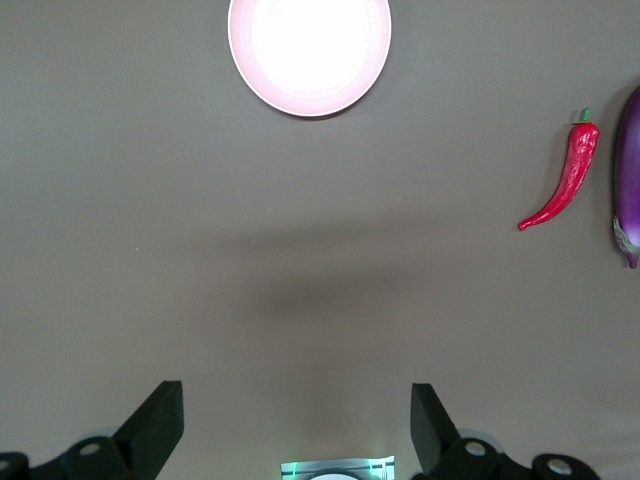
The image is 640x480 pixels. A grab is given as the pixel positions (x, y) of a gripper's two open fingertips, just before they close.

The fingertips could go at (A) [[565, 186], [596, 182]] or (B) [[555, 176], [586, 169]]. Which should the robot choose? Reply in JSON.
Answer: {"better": "B", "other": "finger_hits_object"}

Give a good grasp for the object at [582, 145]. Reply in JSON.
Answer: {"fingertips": [[546, 189], [577, 195]]}

